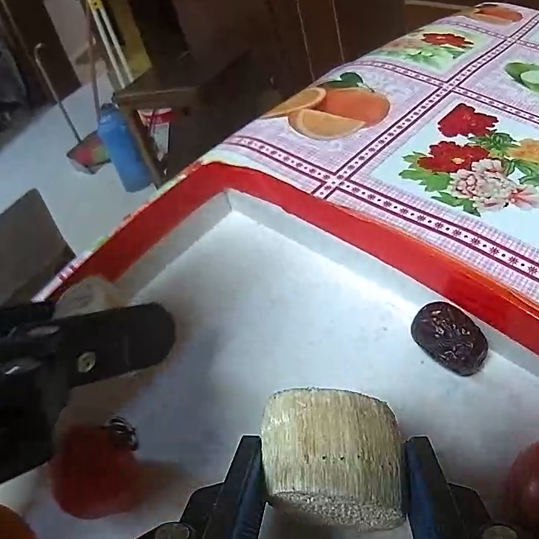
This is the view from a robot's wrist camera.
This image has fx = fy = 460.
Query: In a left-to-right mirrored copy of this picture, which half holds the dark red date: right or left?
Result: Left
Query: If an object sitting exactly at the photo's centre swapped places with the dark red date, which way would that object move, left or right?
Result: Right
